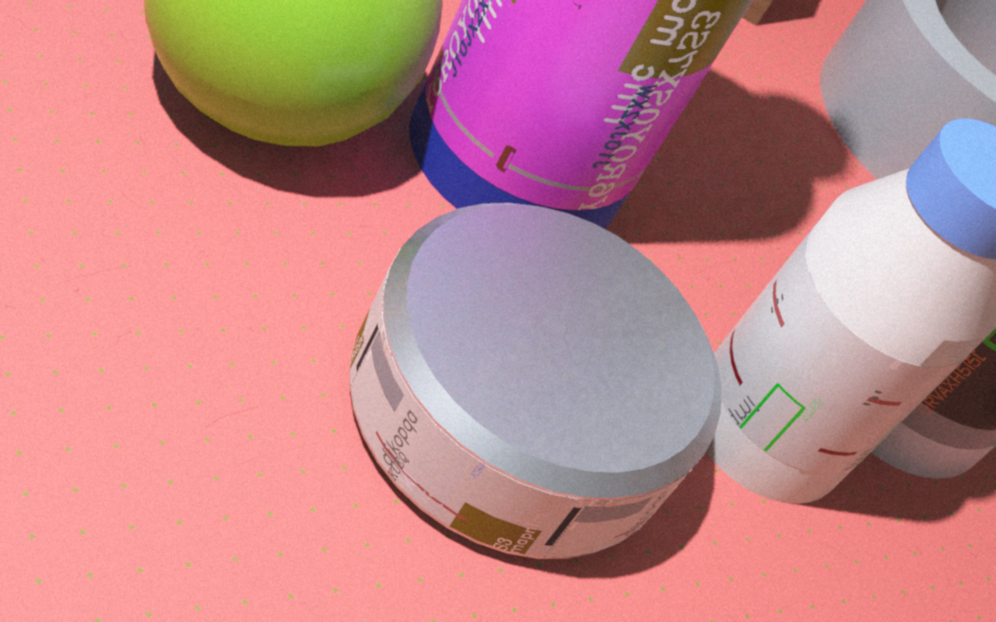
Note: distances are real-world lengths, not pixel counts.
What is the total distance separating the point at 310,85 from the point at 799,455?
0.150 meters

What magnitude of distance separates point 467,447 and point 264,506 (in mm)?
48

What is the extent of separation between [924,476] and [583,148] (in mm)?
133

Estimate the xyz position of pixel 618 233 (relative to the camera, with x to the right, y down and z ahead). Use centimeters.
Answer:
(3.5, -2.2, 41.1)

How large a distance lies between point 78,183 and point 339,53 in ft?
0.238

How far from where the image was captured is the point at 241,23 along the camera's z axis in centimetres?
33.2

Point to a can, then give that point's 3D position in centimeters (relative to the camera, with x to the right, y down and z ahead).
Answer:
(533,380), at (0.8, 1.5, 31.5)

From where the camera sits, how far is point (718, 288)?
0.412m

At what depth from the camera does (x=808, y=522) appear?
1.207 ft

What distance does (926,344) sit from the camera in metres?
0.320

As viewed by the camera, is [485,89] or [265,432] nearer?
[265,432]

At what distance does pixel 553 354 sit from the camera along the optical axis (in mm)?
323

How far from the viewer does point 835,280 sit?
0.324 m

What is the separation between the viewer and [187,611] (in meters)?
0.289

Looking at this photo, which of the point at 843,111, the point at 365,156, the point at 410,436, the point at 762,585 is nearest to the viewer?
the point at 410,436

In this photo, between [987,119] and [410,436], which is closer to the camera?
[410,436]

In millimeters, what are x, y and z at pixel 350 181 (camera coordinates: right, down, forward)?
(-40, -35, 384)

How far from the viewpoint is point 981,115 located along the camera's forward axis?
44.5 cm
